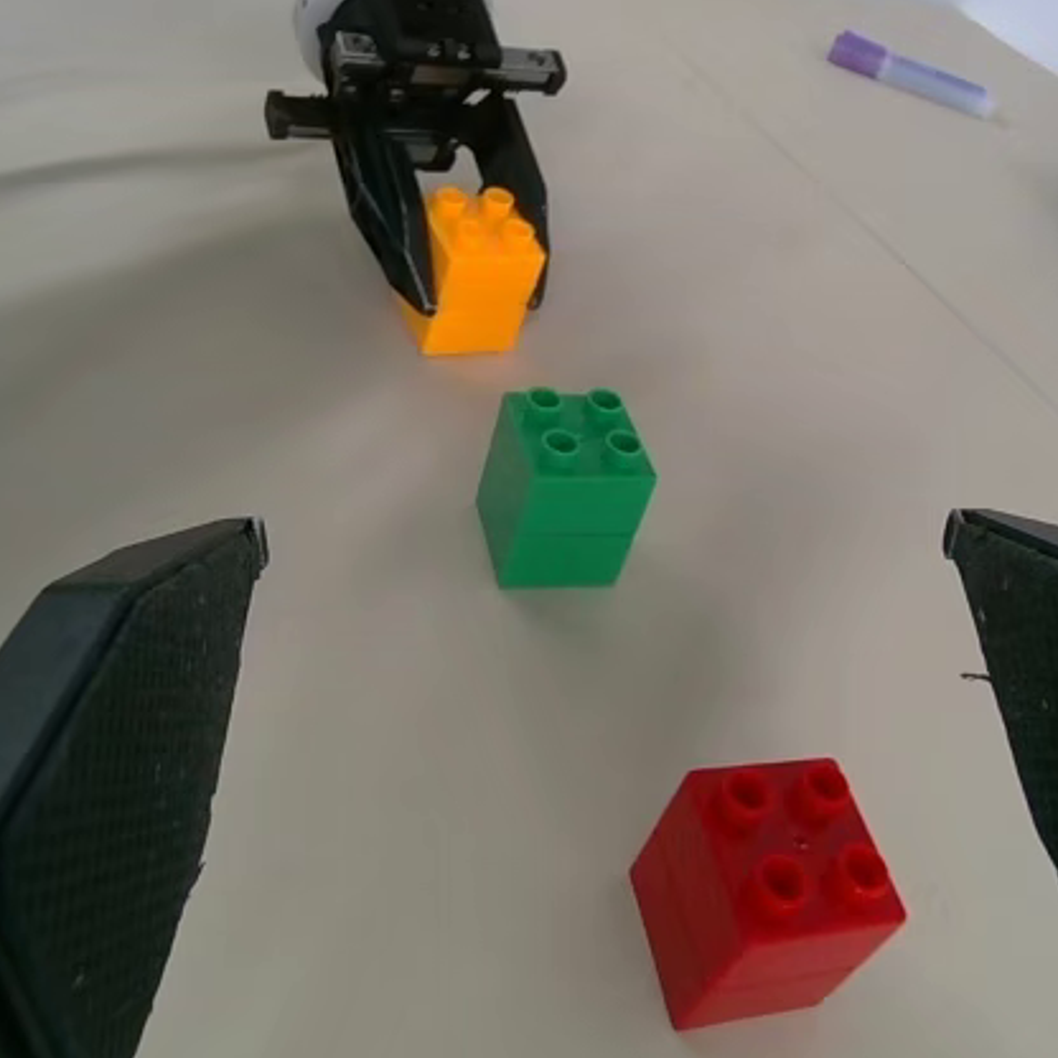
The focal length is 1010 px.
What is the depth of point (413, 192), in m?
0.302
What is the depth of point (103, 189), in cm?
34.0
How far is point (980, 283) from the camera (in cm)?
45.9
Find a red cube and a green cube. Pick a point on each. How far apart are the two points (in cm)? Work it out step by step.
Red cube: at (759, 876), depth ≈ 16.2 cm
Green cube: at (565, 469), depth ≈ 22.9 cm
Difference in the image plane ≈ 7.3 cm
Depth difference = 22.9 - 16.2 = 6.7 cm
Total distance = √(difference in the image plane² + depth difference²) = √(7.3² + 6.7²) = 9.9 cm
